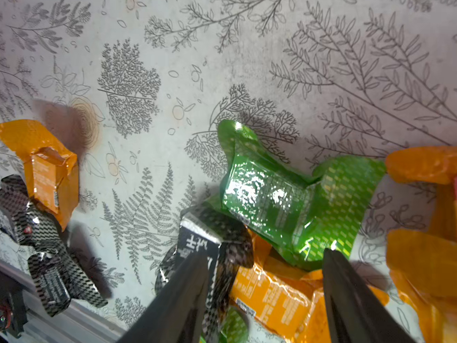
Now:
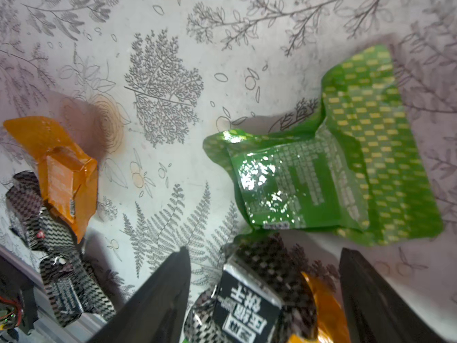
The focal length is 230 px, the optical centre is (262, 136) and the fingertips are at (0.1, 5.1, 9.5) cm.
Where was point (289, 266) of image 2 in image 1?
[232, 218]
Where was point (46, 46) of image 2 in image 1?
[29, 60]
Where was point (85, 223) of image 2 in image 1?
[69, 214]
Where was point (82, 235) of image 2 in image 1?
[66, 226]
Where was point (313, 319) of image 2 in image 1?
[246, 252]
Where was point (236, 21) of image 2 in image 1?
[181, 29]
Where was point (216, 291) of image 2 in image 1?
[177, 246]
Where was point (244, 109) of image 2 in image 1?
[193, 98]
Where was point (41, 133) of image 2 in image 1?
[26, 135]
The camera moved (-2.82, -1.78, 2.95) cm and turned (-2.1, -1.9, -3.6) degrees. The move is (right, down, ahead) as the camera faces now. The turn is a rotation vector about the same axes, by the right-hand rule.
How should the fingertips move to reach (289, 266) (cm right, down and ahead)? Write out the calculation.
Same point in image 1: (232, 218)
Lens distortion: small
Without the rotation = (232, 218) rotated by (2.1, 1.9, 3.6) degrees = (235, 207)
Shift in y = 207 - 266 = -59 px
Pixels from centre = 207 - 136 = 71 px
Depth = (focal length × move down - pixels from centre × move ahead) / shift = (230 × (-1.78) - 71 × 2.95) / (-59) = (-409.4 - 209.45) / (-59) = -618.85 / (-59) = 10.5 cm
Right of the camera ≈ 1.2 cm
Down from the camera ≈ 5.5 cm
Offset = (right, down, depth) - fingertips = (1.2, 5.5, 10.5) - (0.1, 5.1, 9.5) = (1.1, 0.4, 1.0) cm
Between the fingers? maybe
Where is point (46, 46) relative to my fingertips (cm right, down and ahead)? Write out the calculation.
Same point in image 1: (29, 60)
Lens distortion: small
Without the rotation = (29, 60) rotated by (2.1, 1.9, 3.6) degrees = (46, 39)
Shift in y = 39 - 46 = -7 px, too small to triangulate
Depth ≈ 17.4 cm
Right of the camera ≈ -16.3 cm
Down from the camera ≈ -6.3 cm
Offset = (right, down, depth) - fingertips = (-16.3, -6.3, 17.4) - (0.1, 5.1, 9.5) = (-16.4, -11.4, 7.9) cm
Between the fingers? no
